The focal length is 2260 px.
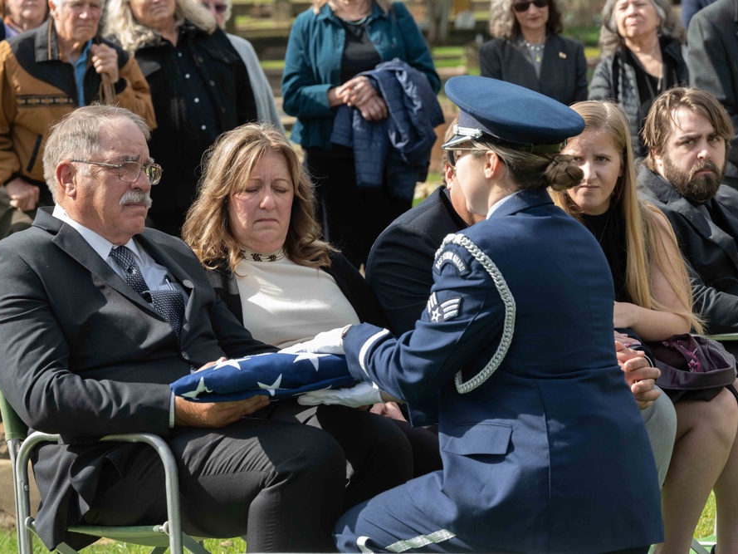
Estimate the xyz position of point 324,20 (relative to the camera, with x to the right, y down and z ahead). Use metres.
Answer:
(-0.23, -1.33, 11.73)

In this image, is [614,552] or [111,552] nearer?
[614,552]

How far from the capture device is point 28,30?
11490 millimetres

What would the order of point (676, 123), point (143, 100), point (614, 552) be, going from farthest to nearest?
point (143, 100) > point (676, 123) > point (614, 552)

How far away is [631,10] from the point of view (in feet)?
41.5

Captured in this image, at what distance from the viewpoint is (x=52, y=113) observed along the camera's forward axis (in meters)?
10.5

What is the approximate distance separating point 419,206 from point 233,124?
4298 mm

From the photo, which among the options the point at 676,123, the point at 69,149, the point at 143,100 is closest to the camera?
the point at 69,149

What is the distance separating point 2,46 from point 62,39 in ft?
0.94

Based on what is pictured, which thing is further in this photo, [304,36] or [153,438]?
[304,36]

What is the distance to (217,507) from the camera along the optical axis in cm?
594

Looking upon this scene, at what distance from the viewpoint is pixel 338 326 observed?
24.8 ft

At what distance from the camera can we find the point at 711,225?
8.88m

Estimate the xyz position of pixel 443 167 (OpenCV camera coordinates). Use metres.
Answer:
(0.25, -0.36, 7.49)

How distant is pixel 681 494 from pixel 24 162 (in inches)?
174

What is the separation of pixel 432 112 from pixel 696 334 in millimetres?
3786

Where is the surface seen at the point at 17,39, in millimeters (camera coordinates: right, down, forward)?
(-1653, -1115, 10615)

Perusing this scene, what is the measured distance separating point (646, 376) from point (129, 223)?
5.25 feet

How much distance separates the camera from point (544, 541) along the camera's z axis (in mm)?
5045

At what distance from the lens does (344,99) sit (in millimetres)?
11406

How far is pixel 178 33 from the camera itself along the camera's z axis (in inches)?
457

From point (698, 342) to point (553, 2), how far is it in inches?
225

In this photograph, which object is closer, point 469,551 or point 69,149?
point 469,551
